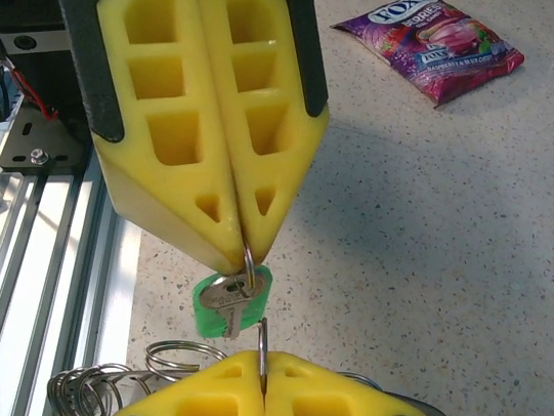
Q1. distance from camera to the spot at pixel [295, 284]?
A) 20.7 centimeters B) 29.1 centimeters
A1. B

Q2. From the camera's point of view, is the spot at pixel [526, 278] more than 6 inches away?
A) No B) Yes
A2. B

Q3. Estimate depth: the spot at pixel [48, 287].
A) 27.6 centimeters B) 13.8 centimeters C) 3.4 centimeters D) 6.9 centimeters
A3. A

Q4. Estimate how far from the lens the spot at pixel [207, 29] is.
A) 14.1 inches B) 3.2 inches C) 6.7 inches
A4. B

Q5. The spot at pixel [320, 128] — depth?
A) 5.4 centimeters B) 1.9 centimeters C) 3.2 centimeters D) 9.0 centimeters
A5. D

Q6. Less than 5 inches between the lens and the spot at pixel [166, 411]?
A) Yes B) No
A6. A

